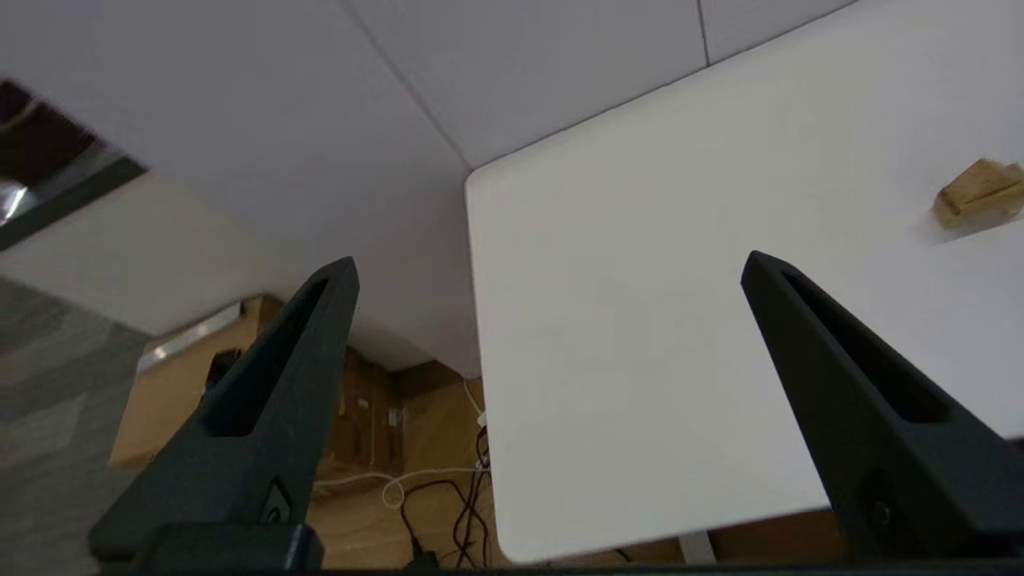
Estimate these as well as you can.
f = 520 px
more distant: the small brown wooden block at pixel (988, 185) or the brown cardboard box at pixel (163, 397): brown cardboard box
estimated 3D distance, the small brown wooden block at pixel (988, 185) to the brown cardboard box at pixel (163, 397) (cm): 146
